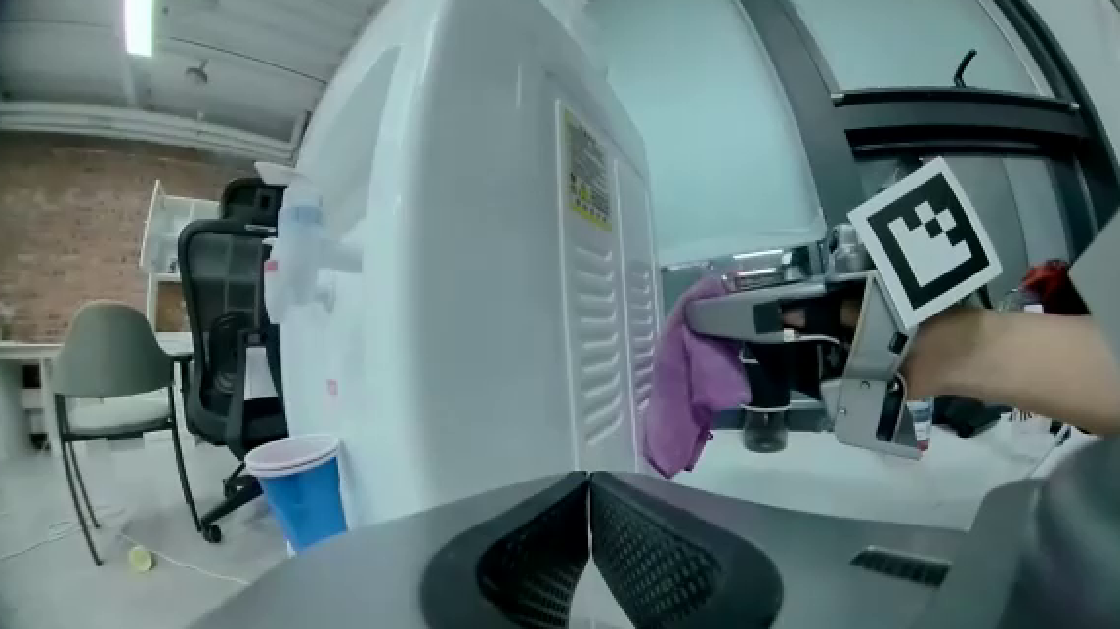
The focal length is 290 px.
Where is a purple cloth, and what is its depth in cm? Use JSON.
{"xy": [694, 379], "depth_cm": 20.4}
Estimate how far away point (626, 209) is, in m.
0.228
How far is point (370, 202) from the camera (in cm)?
8.2
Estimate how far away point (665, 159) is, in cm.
70.0
